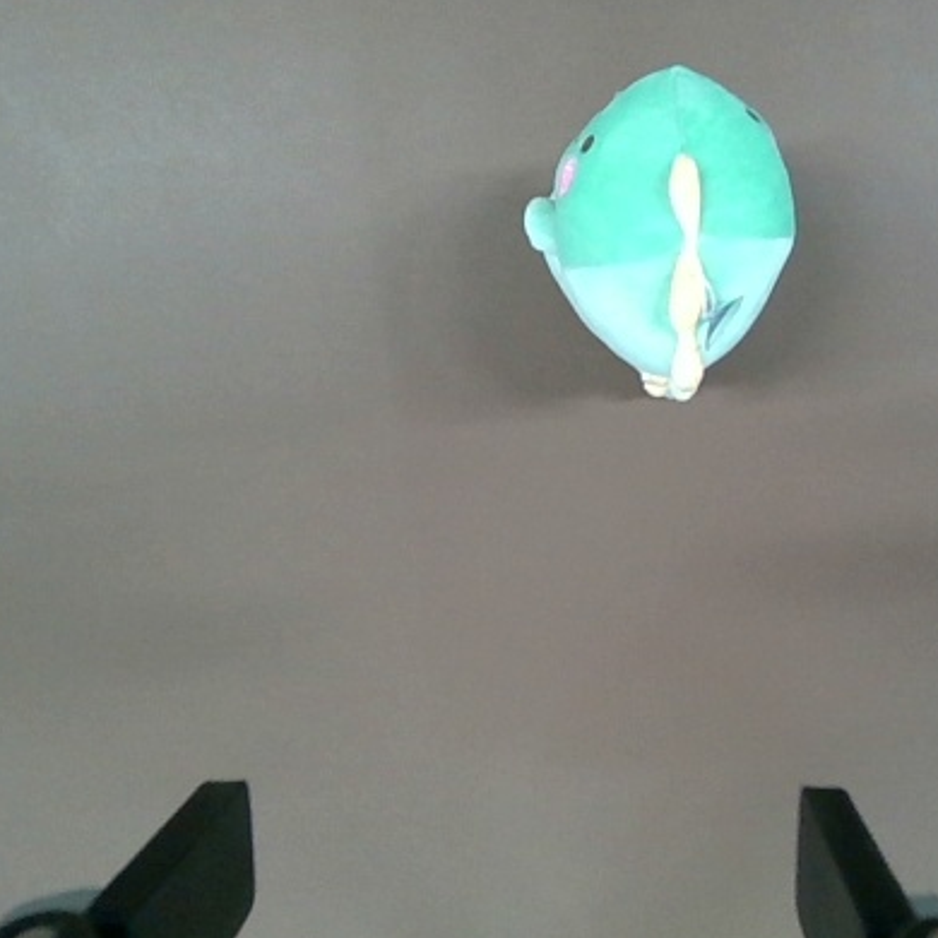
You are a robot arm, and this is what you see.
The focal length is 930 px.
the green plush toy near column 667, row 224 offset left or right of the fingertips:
Right by 41 mm
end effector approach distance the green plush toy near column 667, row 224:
219 mm
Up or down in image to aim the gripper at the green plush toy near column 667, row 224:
Up
